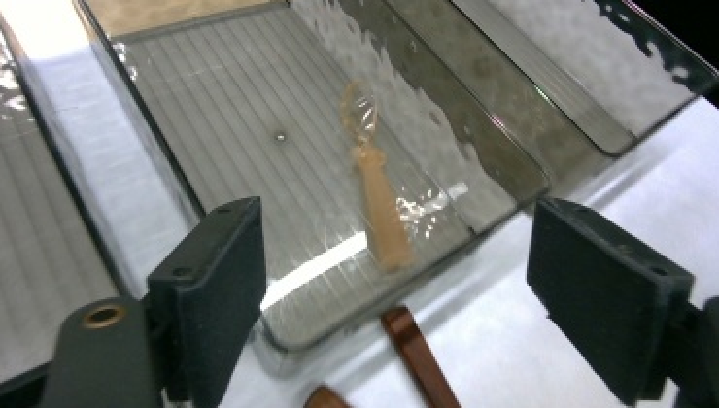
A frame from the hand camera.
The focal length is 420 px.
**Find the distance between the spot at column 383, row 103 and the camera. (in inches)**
about 11.5 inches

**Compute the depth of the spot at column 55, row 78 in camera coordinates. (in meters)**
about 0.261 meters

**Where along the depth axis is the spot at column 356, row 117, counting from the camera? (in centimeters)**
about 29.5 centimeters

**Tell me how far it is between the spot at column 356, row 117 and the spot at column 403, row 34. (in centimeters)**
about 6.8 centimeters

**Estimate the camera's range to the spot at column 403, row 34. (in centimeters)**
about 24.8 centimeters

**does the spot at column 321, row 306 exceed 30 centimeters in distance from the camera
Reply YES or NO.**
NO

